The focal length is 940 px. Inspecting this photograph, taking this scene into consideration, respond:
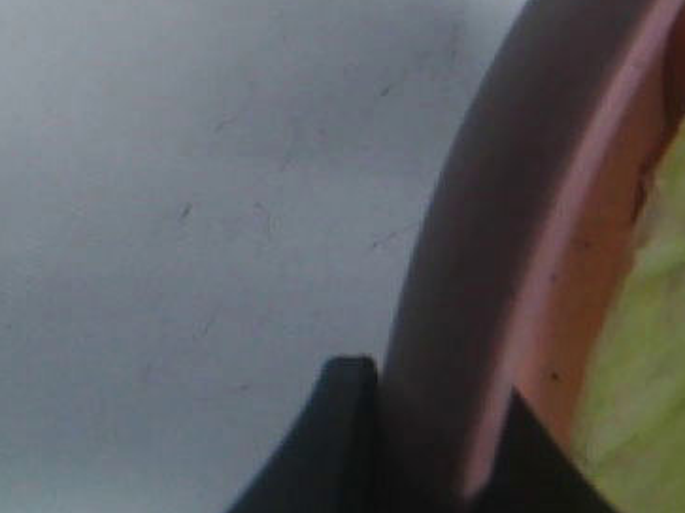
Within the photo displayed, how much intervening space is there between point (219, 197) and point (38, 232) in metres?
0.057

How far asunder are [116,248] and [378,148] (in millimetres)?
100

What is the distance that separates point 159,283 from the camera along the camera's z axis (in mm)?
308

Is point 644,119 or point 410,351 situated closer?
point 410,351

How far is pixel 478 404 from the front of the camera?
8.8 centimetres

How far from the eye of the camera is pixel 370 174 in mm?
341

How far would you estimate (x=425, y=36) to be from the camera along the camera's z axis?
0.333 metres

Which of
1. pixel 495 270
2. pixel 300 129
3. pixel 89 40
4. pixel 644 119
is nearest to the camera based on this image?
pixel 495 270

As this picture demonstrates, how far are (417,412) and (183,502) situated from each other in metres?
0.271

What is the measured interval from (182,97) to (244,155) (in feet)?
0.100

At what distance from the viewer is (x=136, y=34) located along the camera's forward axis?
0.898 ft

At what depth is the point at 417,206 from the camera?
359mm

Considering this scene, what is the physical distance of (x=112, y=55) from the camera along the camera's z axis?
27.2 centimetres

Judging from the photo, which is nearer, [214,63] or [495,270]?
[495,270]

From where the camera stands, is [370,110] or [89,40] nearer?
[89,40]

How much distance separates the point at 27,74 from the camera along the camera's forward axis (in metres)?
0.261

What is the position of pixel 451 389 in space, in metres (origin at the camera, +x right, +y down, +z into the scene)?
(0.010, 0.013, 0.090)

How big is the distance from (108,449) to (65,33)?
13.7cm

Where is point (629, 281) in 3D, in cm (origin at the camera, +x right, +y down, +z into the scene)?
(3.7, 0.3, 11.9)

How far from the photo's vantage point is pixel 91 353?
30.3 cm

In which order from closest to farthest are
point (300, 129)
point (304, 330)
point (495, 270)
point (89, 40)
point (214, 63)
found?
point (495, 270) → point (89, 40) → point (214, 63) → point (300, 129) → point (304, 330)

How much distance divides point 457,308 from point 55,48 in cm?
20.5

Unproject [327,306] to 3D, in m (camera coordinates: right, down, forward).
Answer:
(-0.005, 0.018, 0.352)
